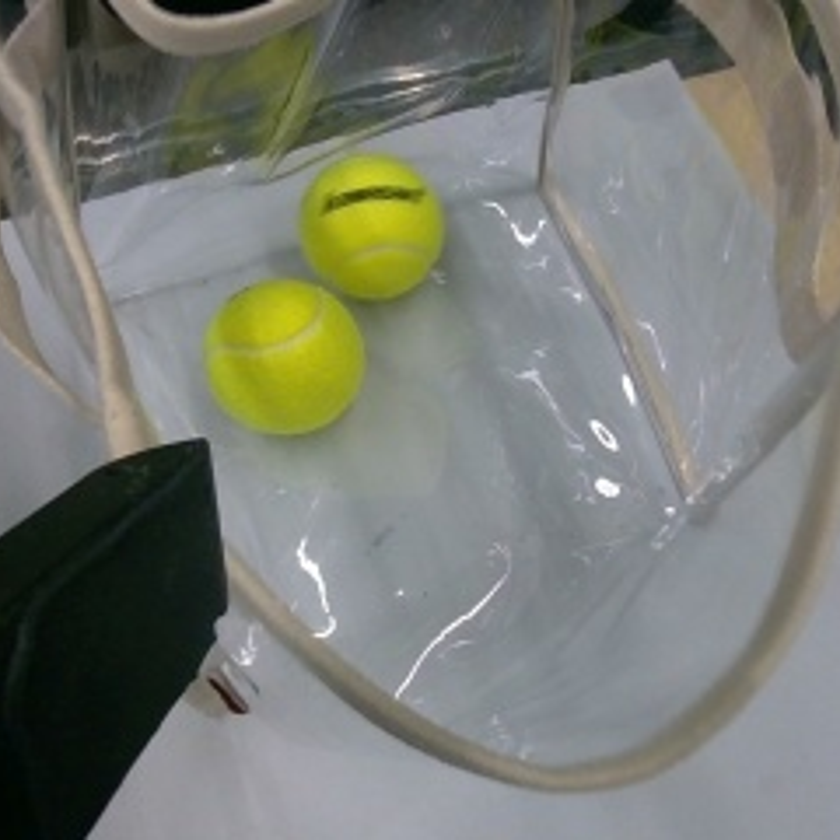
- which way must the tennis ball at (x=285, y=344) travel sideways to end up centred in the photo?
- right
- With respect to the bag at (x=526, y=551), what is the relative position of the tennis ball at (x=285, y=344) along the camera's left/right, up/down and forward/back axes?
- left: 9.7 cm, up: 8.9 cm and back: 3.7 cm
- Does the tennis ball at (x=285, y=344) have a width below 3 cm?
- no
